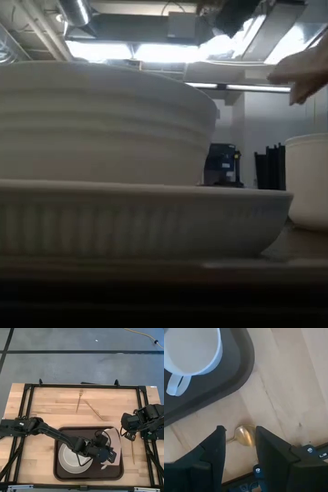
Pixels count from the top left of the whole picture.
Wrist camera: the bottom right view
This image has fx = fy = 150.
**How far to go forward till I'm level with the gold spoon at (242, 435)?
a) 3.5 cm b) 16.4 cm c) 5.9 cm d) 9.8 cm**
b

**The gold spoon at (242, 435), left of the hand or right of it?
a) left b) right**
b

